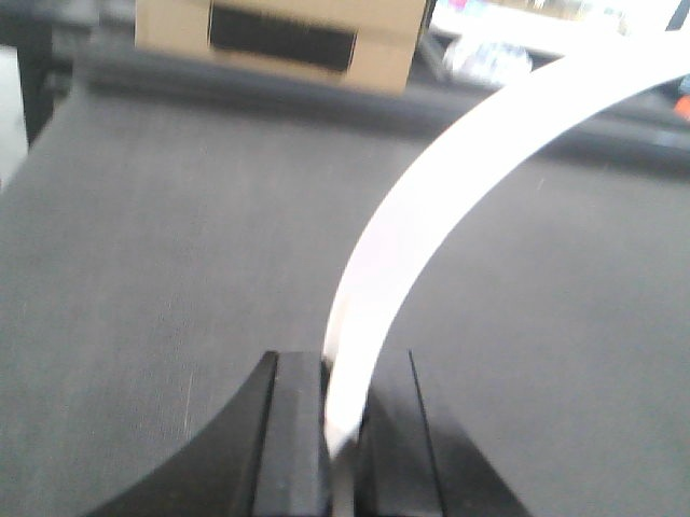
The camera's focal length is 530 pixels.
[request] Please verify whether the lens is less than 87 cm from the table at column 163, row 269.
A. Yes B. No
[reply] A. Yes
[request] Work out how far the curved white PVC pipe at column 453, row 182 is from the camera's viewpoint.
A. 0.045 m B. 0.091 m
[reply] B. 0.091 m
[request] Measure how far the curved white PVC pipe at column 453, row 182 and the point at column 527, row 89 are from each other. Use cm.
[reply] 2.1 cm
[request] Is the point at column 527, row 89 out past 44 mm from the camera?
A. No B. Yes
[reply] B. Yes
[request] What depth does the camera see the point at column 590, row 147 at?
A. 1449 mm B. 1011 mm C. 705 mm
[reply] B. 1011 mm
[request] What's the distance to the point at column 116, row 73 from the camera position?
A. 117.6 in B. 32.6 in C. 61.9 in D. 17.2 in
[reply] B. 32.6 in
